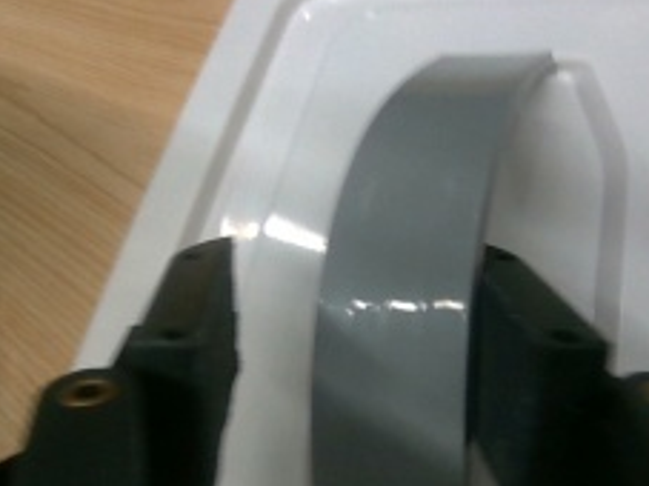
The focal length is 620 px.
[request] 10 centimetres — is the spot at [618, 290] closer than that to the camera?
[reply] No
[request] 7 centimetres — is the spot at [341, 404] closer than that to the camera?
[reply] No
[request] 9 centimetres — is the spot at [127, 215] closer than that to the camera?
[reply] No
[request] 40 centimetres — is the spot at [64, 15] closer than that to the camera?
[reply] Yes
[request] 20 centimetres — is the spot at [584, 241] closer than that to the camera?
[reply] Yes
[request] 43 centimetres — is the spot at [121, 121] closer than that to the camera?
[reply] Yes
